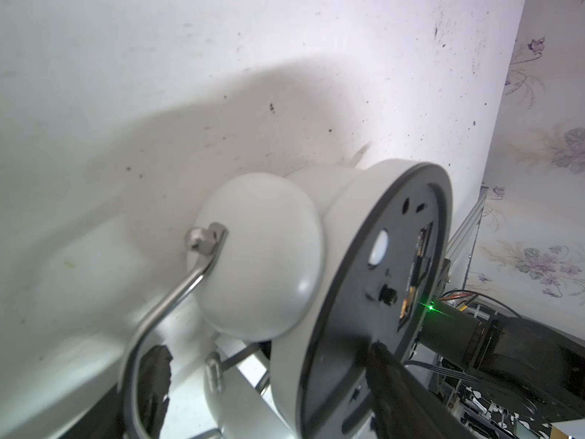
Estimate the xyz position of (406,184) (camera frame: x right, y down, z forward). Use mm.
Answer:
(37, -11, 86)

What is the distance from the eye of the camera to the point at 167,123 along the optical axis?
0.237ft

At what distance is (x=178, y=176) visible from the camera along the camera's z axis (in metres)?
0.080

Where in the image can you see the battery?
(413, 277)

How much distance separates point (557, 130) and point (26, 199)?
0.648m

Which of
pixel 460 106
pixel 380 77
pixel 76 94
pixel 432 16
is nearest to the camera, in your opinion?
pixel 76 94

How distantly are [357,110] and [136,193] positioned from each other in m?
0.122

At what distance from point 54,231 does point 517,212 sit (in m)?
0.698

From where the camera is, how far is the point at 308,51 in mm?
105

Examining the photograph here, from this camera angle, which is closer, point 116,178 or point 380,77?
point 116,178

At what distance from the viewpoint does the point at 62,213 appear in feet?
0.197

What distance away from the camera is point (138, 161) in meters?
0.070

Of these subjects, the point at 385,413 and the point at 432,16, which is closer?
the point at 385,413

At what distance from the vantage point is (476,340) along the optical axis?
0.319m

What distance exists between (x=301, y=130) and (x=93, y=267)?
0.095m

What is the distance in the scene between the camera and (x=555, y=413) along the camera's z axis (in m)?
0.271

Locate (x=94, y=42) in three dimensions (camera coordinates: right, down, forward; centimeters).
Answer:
(-4.9, -4.1, 5.5)

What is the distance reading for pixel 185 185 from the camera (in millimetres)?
82
